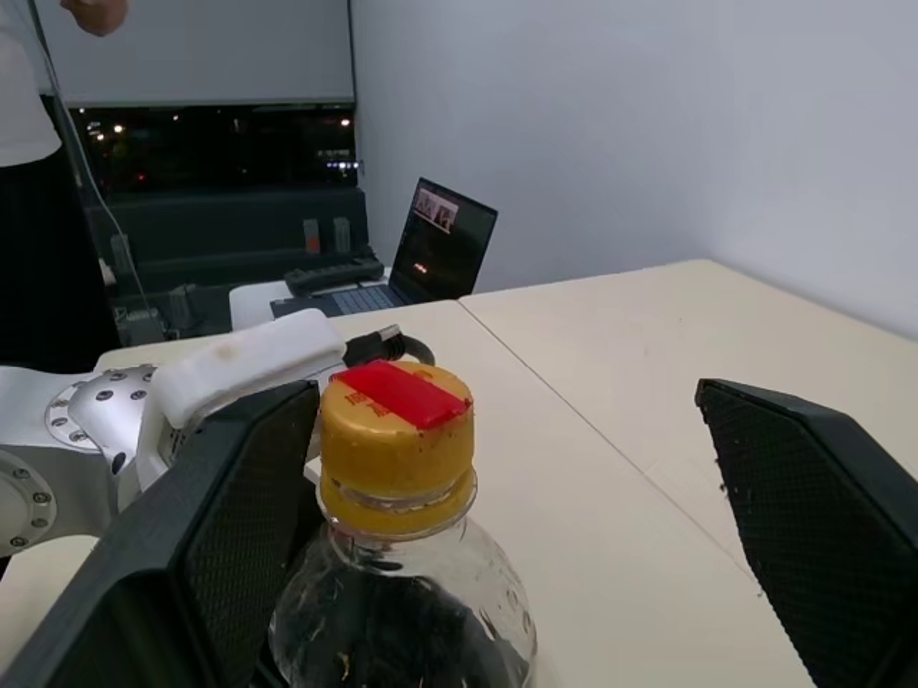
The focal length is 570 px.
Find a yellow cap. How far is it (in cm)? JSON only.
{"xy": [396, 476], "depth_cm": 9.2}
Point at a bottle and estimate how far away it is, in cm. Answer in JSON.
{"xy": [403, 595], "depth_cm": 11.0}
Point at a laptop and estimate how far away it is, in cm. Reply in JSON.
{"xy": [441, 211], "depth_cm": 114.3}
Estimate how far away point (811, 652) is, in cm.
7.3
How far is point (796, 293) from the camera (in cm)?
75.6
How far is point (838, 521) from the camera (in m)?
0.067
